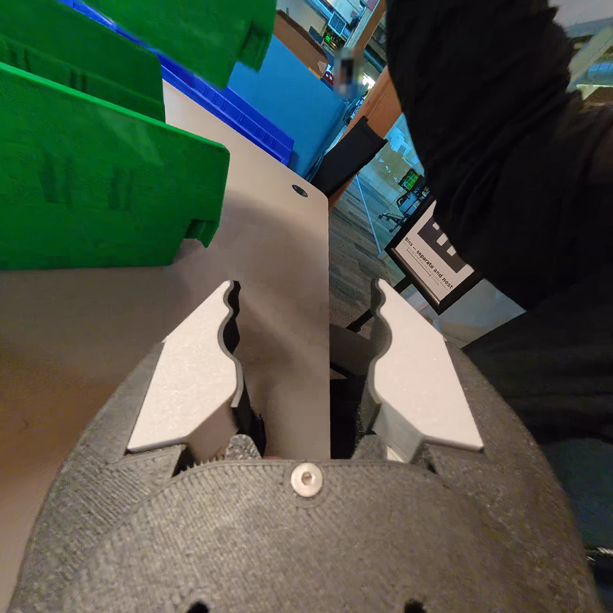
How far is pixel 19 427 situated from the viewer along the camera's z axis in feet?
0.344

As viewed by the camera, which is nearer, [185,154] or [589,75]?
[185,154]

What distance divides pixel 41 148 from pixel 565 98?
14.36 inches

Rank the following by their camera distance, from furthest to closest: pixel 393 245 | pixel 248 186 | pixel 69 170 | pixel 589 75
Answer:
pixel 589 75 > pixel 393 245 > pixel 248 186 > pixel 69 170

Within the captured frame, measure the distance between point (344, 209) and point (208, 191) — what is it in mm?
3958

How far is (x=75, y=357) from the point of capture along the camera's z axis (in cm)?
13.0

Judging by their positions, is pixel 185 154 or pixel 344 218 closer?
pixel 185 154

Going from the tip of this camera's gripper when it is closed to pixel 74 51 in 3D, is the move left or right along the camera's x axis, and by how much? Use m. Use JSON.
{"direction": "left", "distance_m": 0.139}

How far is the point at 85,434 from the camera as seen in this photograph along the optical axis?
0.205 feet

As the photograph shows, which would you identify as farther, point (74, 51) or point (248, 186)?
point (248, 186)

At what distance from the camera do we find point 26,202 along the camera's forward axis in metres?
0.111

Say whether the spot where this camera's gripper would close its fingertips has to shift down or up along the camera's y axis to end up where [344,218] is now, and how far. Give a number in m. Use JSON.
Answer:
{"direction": "up", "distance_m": 1.184}

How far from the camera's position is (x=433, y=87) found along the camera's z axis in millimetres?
235

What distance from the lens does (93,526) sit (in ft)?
0.156

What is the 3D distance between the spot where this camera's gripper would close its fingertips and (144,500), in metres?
0.121

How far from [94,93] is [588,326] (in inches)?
15.51

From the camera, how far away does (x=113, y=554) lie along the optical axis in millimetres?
42

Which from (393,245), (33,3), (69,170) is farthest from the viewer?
(393,245)

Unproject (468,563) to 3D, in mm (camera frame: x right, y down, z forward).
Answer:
(26, 41, 41)

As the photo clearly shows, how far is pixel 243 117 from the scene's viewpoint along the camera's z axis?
0.642 meters

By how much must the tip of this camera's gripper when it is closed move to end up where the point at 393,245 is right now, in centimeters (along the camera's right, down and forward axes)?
(24.5, -15.7, 57.3)

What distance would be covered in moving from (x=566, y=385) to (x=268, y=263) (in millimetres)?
271

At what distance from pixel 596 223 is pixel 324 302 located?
24.3cm

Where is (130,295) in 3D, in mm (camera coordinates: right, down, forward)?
(-114, -7, 166)

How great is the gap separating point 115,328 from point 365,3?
7093 millimetres

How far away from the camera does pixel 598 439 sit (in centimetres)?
16.4

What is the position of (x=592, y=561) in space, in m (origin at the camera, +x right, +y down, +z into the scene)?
(0.151, 0.134, 0.135)
